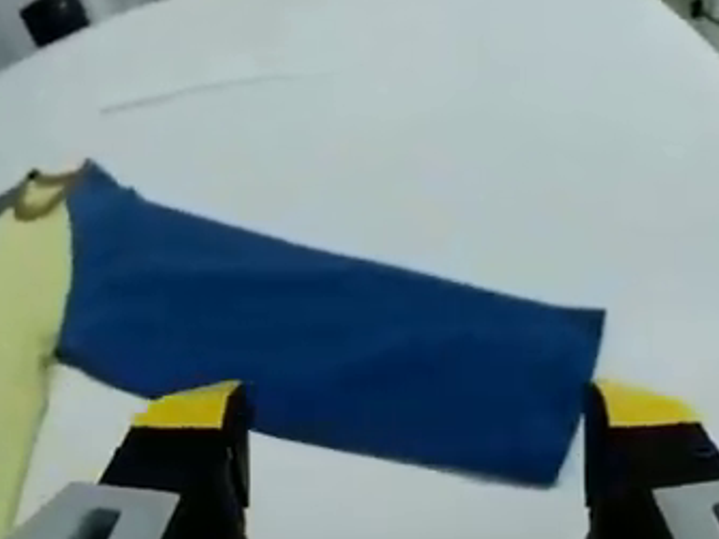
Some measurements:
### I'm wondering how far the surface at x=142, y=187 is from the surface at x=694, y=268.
About 408 mm.

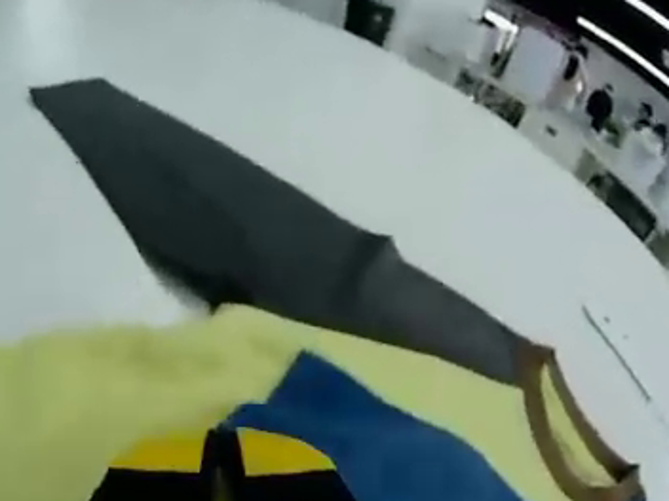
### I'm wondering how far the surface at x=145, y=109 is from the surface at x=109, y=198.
About 147 mm.

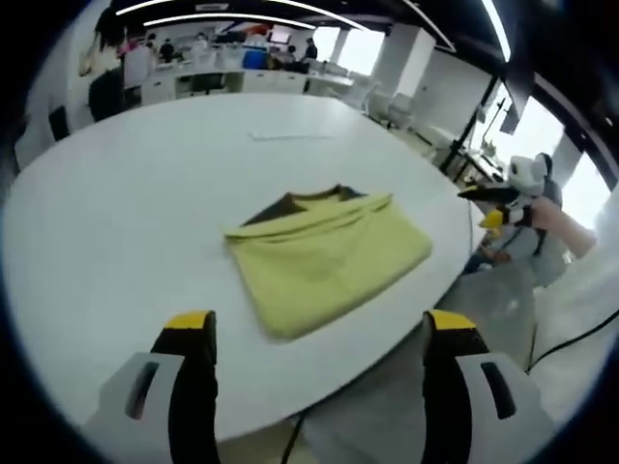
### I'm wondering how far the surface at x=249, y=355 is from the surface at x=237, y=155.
About 427 mm.

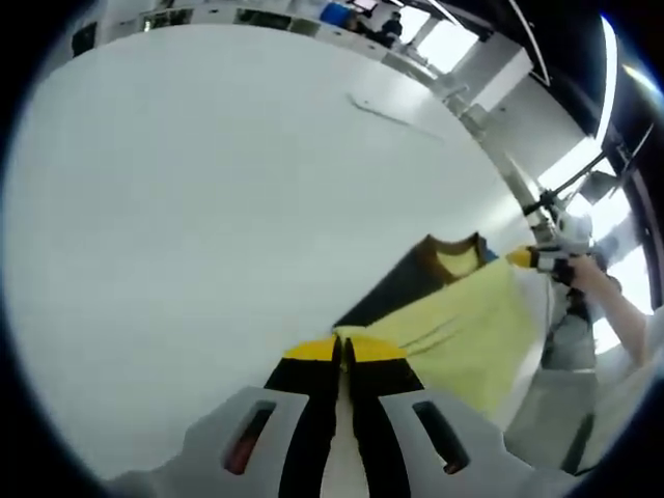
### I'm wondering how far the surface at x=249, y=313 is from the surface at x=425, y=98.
About 937 mm.

